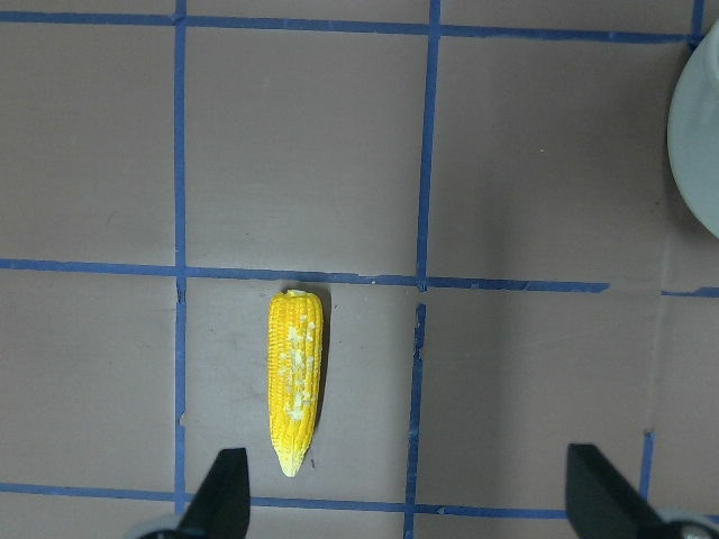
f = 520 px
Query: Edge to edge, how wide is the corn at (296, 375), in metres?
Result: It's about 0.049 m across.
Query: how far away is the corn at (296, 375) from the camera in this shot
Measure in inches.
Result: Estimated at 18.9 in.
